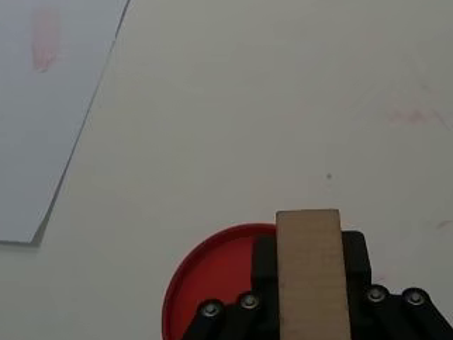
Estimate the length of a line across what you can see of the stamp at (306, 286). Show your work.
Real size ≈ 1.7 cm
Edges: (279, 288), (347, 285)
Size in pixels = √((347 − 279)² + (288 − 285)²) = 68 px
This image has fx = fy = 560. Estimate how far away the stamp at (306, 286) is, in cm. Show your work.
Distance = focal length × real size / size in pixels = 560 × 1.7 / 68 = 14.0 cm
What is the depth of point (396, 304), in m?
0.14
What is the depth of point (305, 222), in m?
0.15
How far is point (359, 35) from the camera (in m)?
0.27
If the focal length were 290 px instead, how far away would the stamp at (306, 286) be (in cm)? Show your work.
Distance = focal length × real size / size in pixels = 290 × 1.7 / 68 = 7.2 cm
